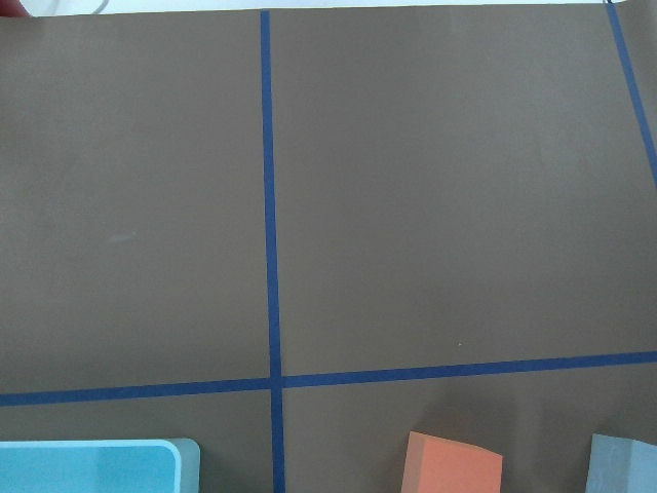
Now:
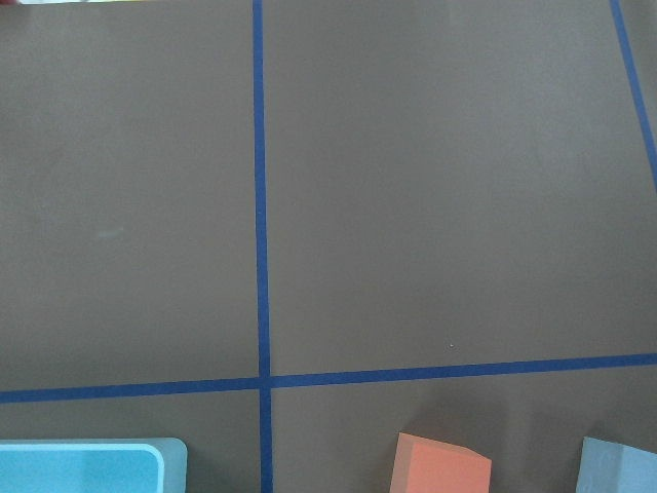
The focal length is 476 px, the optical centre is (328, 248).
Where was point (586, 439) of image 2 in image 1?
[595, 435]
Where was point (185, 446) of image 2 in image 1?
[198, 446]
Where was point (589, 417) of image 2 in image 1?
[598, 414]
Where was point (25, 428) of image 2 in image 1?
[39, 430]
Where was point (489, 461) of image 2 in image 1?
[500, 458]
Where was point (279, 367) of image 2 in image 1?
[290, 367]
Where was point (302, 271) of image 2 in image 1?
[311, 273]
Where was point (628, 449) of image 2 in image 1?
[638, 444]
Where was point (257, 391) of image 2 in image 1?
[268, 392]
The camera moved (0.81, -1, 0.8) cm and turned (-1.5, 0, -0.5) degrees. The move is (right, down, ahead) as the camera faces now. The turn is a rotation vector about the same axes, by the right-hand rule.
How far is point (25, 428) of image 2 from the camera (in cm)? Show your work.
Match in image 1: (39, 430)
Lens distortion: small
Without the rotation = (39, 430) rotated by (1.5, 0, 0.5) degrees = (40, 413)
Disparity in x = 40 − 25 = 15 px
Pixels from centre = 40 − 328 = -288 px
Depth = (focal length × move right − pixels from centre × move ahead) ÷ disparity = (476 × 0.81 − (-288) × 0.8) ÷ 15 = (385.56 − (-230.4)) ÷ 15 = 615.96 ÷ 15 = 41.1 cm
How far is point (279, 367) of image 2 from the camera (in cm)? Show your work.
Match in image 1: (290, 367)
Lens distortion: small
Without the rotation = (290, 367) rotated by (1.5, 0, 0.5) degrees = (289, 354)
Disparity in y = 354 − 367 = -13 px
Pixels from centre = 354 − 248 = 106 px
Depth = (focal length × move down − pixels from centre × move ahead) ÷ disparity = (476 × (-1) − 106 × 0.8) ÷ (-13) = (-476 − 84.8) ÷ (-13) = -560.8 ÷ (-13) = 43.1 cm
